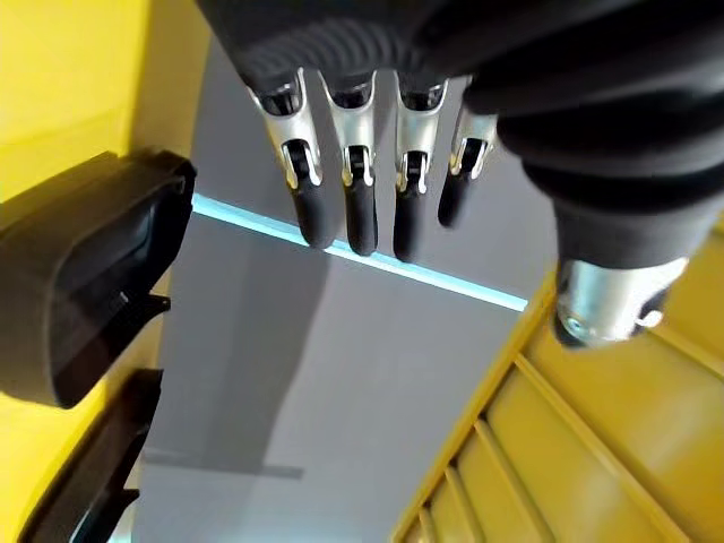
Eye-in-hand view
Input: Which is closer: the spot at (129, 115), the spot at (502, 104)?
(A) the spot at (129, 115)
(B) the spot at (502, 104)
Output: B
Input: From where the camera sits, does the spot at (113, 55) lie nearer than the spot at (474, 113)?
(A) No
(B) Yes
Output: A
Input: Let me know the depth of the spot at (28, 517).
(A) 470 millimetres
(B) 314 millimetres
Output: B
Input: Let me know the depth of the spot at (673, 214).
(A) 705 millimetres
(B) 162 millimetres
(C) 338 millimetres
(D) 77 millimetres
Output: D
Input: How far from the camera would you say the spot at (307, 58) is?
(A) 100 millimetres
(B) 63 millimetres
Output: B
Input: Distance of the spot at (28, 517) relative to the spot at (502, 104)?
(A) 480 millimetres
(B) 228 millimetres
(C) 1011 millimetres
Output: A
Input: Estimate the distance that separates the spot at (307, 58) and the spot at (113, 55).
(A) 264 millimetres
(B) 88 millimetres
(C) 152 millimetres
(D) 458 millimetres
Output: A
